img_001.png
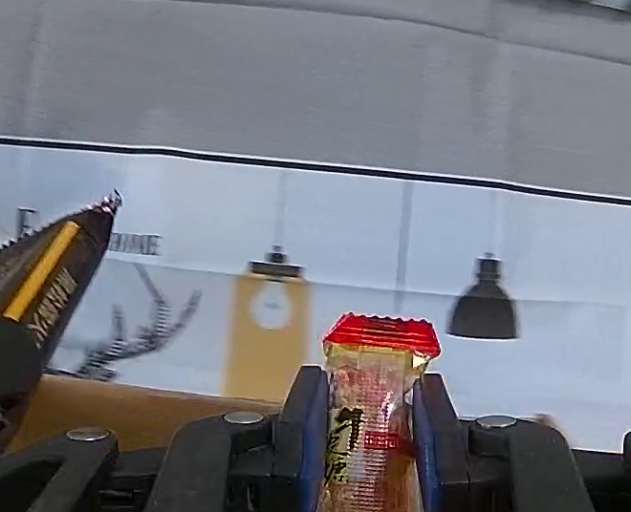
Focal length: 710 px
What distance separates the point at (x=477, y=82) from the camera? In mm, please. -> That's 559 mm.
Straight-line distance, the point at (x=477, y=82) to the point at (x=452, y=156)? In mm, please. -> About 66 mm, straight-line.
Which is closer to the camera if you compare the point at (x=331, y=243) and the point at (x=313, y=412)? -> I'd say the point at (x=313, y=412).
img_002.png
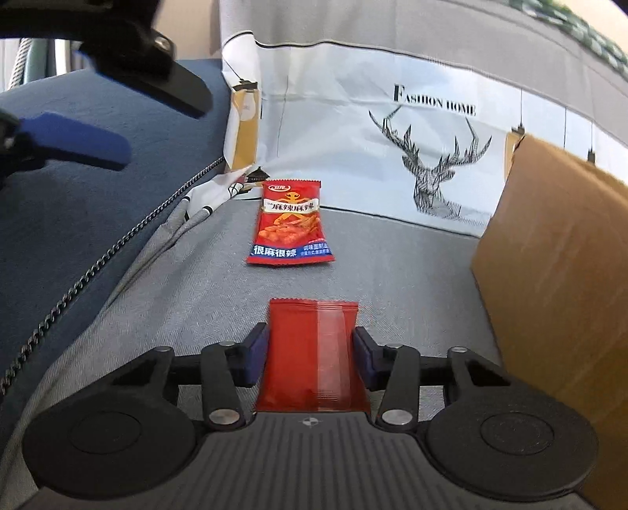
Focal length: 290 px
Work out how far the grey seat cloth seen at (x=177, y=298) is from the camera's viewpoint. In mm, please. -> Its depth is about 201 mm.
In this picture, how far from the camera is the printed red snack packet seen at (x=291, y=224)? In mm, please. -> The printed red snack packet seen at (x=291, y=224) sits about 271 mm away.
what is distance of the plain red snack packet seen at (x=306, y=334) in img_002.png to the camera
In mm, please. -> That's 135 mm.
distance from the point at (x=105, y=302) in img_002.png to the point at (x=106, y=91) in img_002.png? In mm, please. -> roughly 178 mm
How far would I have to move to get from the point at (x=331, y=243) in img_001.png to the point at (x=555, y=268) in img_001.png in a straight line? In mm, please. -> roughly 182 mm
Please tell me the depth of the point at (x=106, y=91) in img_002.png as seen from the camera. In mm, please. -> I'd say 170 mm.
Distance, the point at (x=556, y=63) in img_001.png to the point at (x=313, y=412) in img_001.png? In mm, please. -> Approximately 531 mm.
